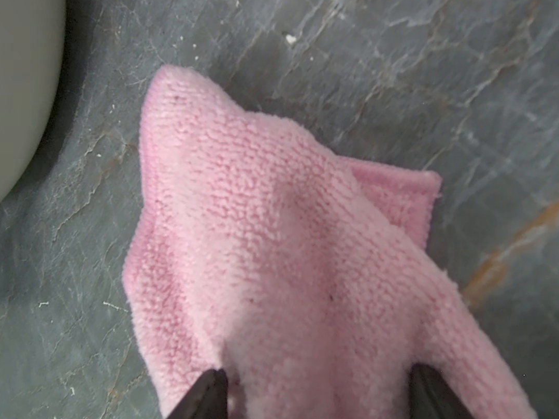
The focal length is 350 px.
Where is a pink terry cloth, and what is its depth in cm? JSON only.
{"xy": [285, 284], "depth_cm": 9.2}
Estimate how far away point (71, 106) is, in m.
0.208
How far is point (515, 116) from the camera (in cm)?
8.8
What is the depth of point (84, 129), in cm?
20.1
